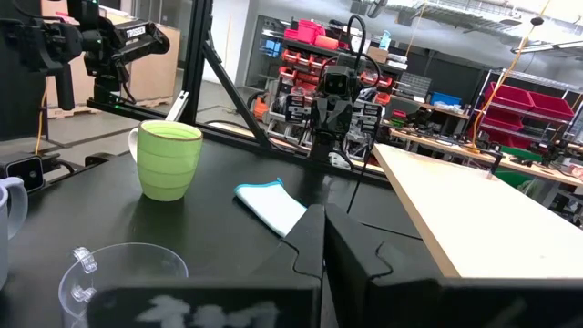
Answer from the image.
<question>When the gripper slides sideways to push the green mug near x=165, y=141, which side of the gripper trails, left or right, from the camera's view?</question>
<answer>right</answer>
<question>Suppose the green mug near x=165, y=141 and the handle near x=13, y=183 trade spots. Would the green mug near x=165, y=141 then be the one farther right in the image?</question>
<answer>no</answer>
